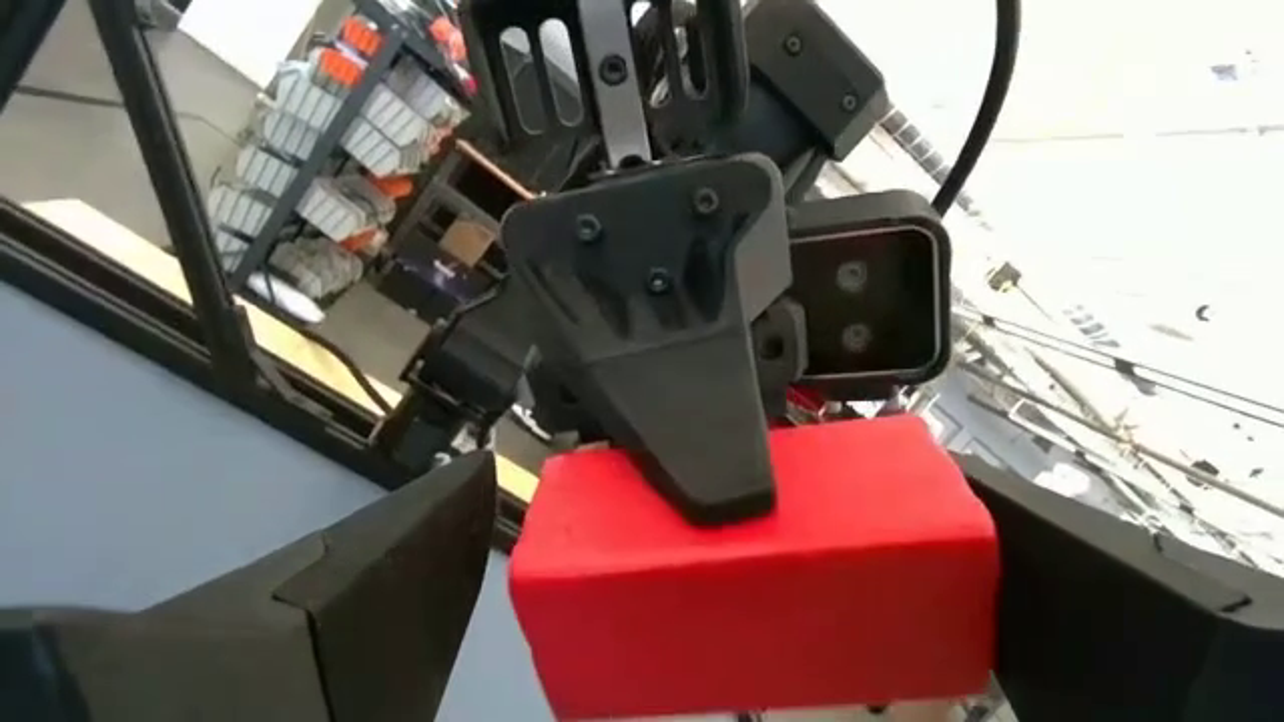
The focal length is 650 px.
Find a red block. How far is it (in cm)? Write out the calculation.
Position in the image: (817, 604)
Edge pixels: (511, 597), (996, 549)
Size in pixels = sqrt((996 - 511)**2 + (597 - 549)**2) = 487 px
Physical size ~ 6.1 cm
Distance from the camera = focal length * physical size / size in pixels = 650 * 6.1 / 487 = 8.1 cm
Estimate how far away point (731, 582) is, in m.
0.079
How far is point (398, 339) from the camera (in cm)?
296.4
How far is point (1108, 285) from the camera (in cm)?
373.2
